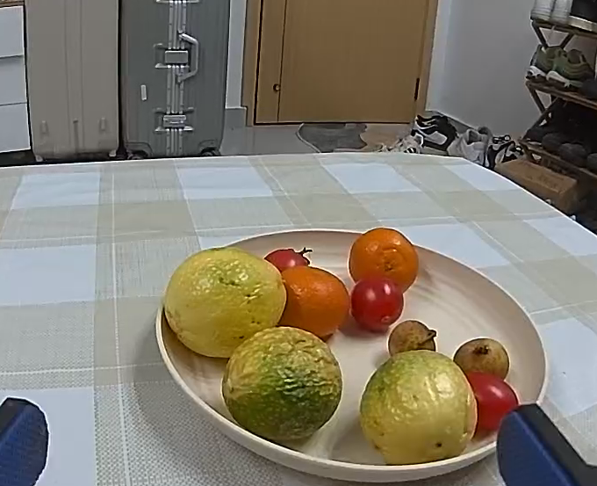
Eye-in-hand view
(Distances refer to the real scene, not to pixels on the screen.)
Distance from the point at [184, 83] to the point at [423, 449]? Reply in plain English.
Going straight from the point at [423, 449] to the point at [184, 83] covers 1687 mm.
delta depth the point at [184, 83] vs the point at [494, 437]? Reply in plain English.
The point at [184, 83] is more remote from the camera than the point at [494, 437] by 1488 mm.
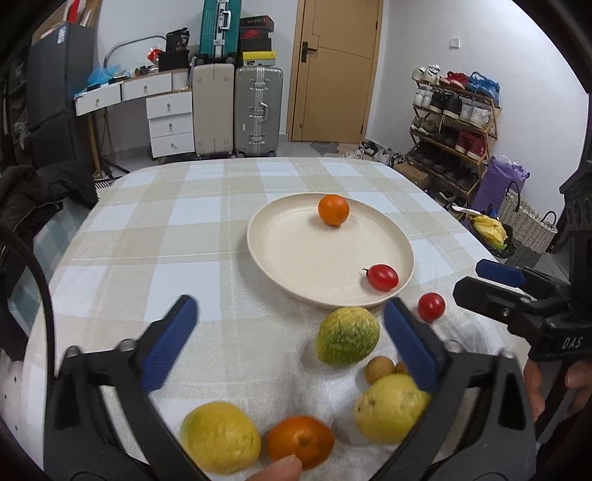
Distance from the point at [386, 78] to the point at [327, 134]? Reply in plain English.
Going straight from the point at [327, 134] to the point at [386, 78] covers 1024 mm.
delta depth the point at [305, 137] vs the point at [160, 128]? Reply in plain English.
The point at [305, 137] is more remote from the camera than the point at [160, 128] by 982 mm.
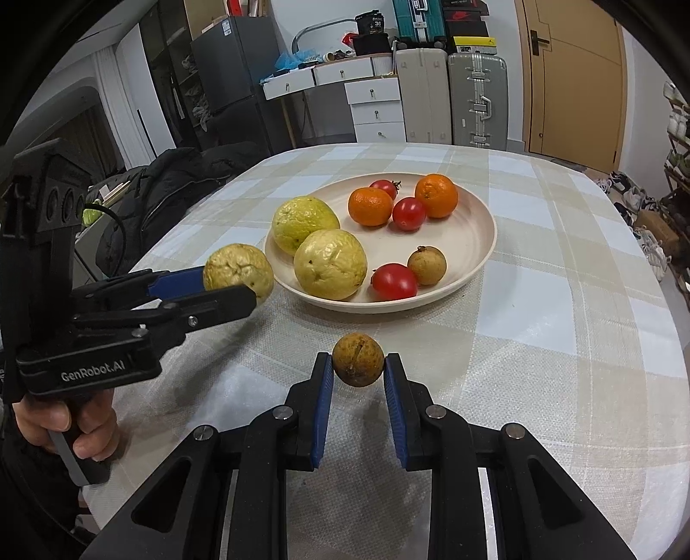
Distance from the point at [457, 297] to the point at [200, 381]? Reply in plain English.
Going straight from the point at [200, 381] to the point at [457, 297] covers 195 mm.
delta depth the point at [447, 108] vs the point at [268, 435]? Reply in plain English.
The point at [447, 108] is more remote from the camera than the point at [268, 435] by 1195 mm.
